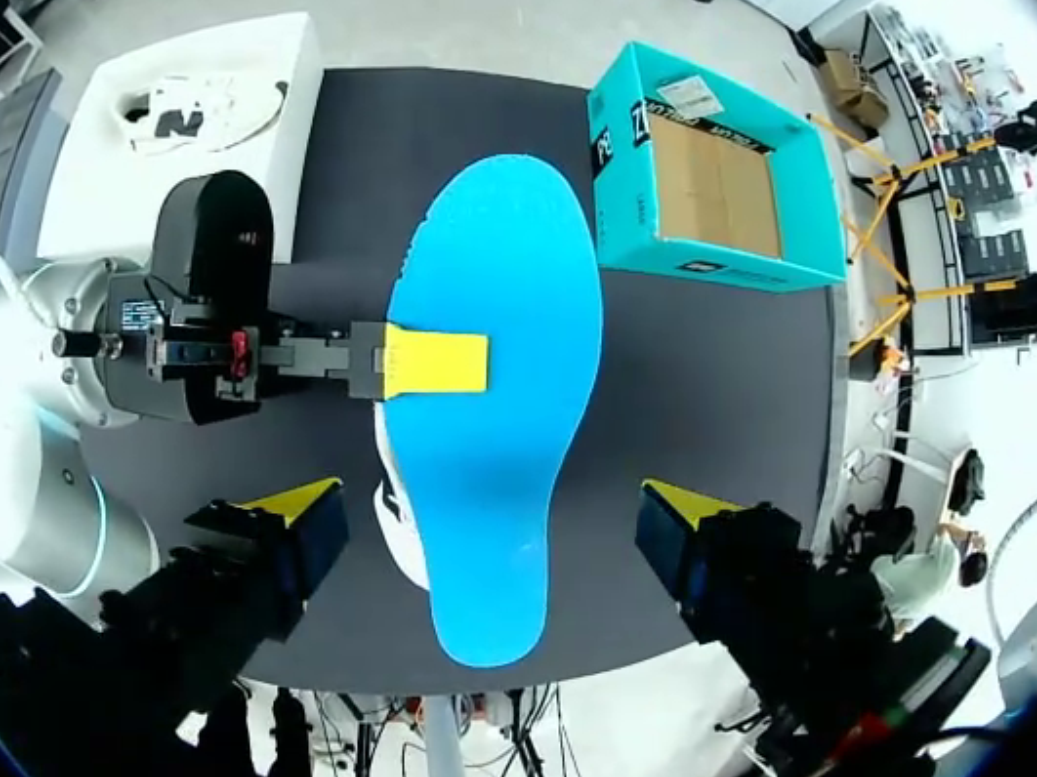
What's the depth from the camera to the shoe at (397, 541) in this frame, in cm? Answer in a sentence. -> From where the picture was taken, the shoe at (397, 541) is about 43.7 centimetres away.
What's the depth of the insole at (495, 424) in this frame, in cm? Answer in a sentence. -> From where the picture was taken, the insole at (495, 424) is about 16.1 centimetres away.
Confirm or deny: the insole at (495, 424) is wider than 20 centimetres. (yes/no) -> no
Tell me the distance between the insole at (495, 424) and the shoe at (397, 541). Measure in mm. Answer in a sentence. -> The shoe at (397, 541) lies at a distance from the insole at (495, 424) of about 365 millimetres.
